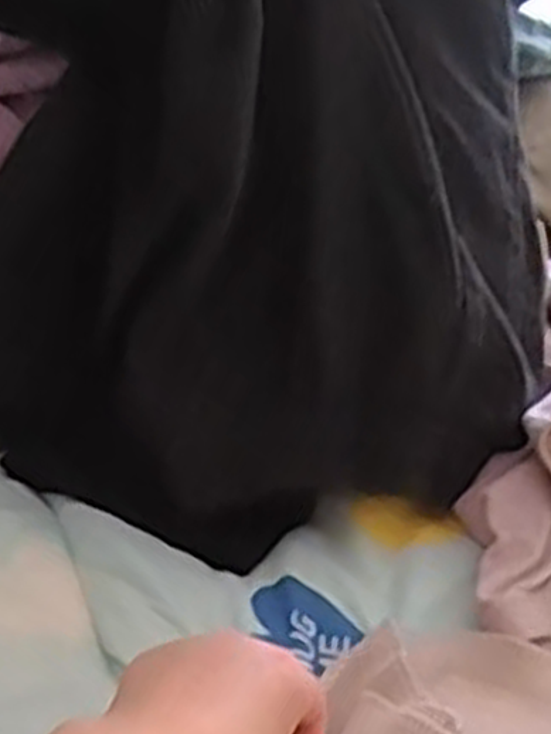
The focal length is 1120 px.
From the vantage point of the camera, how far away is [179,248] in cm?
61.5

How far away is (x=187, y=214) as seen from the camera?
0.613 m

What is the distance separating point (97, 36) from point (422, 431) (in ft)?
0.960

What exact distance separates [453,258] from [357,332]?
0.067 meters

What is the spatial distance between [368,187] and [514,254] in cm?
13.0

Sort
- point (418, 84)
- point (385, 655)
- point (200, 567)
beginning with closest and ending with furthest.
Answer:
point (385, 655)
point (200, 567)
point (418, 84)

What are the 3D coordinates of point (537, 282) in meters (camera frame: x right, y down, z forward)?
(0.162, -0.051, 0.736)

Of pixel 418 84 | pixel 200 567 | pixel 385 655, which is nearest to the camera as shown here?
pixel 385 655

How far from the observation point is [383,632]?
1.853 feet

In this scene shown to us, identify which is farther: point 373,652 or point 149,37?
point 149,37

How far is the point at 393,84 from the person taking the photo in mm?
656

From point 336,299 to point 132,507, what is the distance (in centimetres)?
16.3

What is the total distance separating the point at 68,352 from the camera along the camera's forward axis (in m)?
0.656

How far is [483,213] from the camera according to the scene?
0.705m

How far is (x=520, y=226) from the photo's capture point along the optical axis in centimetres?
73.1

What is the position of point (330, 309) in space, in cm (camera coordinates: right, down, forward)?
(3.0, -3.1, 63.6)

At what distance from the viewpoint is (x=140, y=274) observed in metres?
0.621

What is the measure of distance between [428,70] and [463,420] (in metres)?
0.213

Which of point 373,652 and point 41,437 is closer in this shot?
point 373,652

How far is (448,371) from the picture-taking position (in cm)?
64.4

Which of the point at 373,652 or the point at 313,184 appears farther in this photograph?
the point at 313,184

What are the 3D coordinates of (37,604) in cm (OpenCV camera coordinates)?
(-12.1, 12.1, 55.2)

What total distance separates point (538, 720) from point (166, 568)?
0.207m
